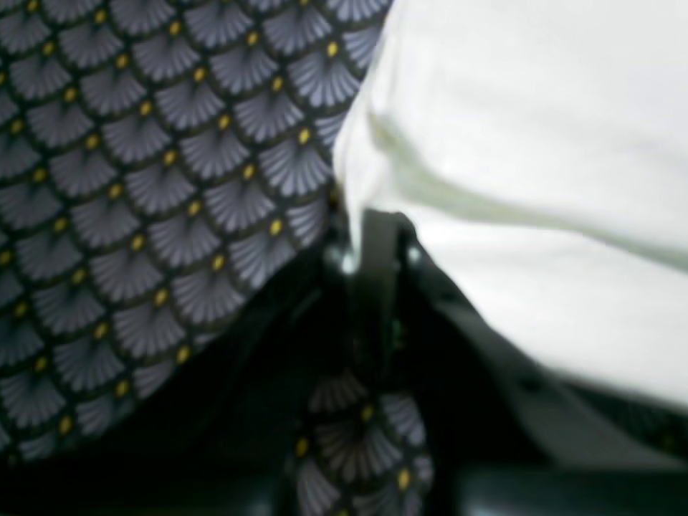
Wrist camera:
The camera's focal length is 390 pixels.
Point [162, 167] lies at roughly one hundred seventy-three millimetres from the camera.
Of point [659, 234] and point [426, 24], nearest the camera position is point [659, 234].
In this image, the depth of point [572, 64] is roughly one hundred forty-one millimetres.
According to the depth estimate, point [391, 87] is one hundred forty-five millimetres from the camera.
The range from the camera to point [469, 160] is one hundred thirty-nine millimetres.
